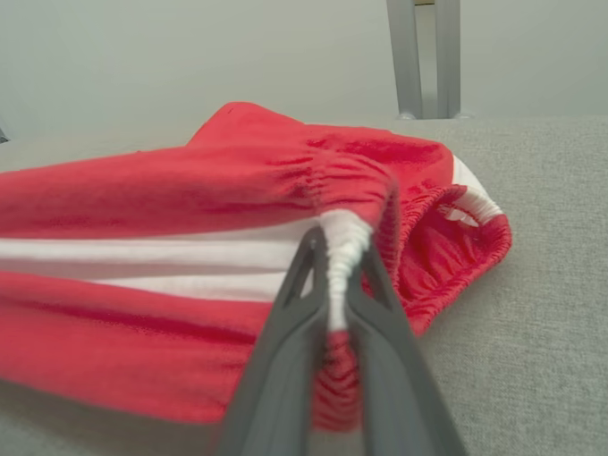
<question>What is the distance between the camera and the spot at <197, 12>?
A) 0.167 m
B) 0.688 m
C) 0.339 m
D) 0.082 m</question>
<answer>B</answer>
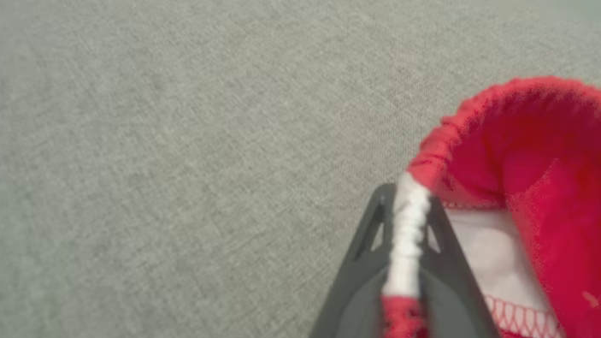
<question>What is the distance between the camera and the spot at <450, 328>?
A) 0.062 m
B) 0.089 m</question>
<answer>A</answer>
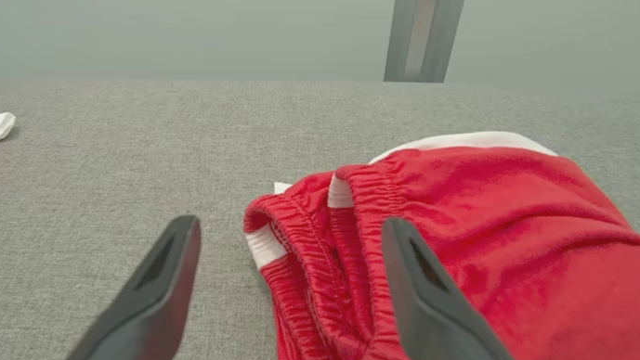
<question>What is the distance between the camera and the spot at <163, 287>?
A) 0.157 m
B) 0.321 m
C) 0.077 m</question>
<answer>C</answer>
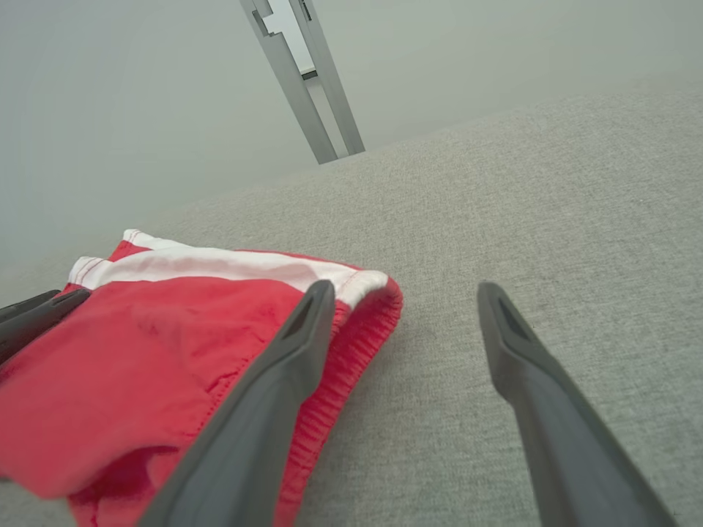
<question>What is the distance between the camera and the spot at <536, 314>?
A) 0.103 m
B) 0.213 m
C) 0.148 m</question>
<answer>C</answer>
